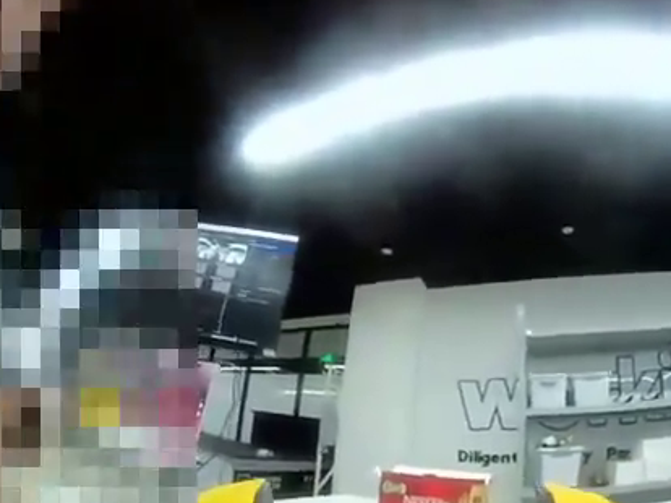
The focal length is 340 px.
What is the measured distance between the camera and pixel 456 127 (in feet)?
6.448

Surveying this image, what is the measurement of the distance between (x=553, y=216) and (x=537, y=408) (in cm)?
144.6

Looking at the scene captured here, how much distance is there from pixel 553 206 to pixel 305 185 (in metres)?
1.876

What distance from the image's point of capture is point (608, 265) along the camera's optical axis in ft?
7.815

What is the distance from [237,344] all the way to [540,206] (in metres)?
2.300

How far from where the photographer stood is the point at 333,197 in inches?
106.46

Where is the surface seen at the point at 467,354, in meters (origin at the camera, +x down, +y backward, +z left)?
(0.913, -2.825, -1.183)

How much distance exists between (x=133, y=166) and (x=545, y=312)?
3.903 m

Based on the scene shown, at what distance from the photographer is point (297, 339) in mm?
4545

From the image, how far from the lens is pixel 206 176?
8.671ft

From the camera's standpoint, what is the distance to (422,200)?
2.525 meters

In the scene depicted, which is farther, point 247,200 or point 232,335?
point 247,200

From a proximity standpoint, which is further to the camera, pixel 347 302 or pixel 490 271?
pixel 347 302

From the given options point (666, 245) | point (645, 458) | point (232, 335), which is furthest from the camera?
point (666, 245)

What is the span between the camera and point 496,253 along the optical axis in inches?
108.52

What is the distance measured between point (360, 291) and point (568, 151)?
7.904ft

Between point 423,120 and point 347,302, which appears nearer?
point 423,120

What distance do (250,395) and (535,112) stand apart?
15.369ft

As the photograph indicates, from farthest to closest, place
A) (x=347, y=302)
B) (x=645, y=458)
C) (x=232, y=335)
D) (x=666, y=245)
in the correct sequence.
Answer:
(x=347, y=302)
(x=666, y=245)
(x=645, y=458)
(x=232, y=335)

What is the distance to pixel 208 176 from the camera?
2.635 m

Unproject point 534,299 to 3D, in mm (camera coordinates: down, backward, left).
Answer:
(384, -2758, -1809)

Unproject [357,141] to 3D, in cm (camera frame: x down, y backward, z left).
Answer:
(-74.4, -224.6, -12.0)

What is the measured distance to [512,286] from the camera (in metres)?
2.943
